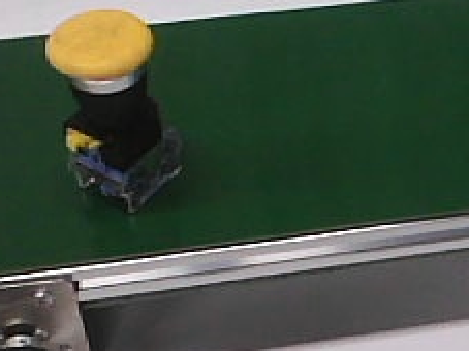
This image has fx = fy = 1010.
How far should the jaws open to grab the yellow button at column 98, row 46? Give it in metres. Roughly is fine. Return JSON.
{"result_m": 0.04}

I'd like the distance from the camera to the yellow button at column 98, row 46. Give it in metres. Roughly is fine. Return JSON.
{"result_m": 0.37}

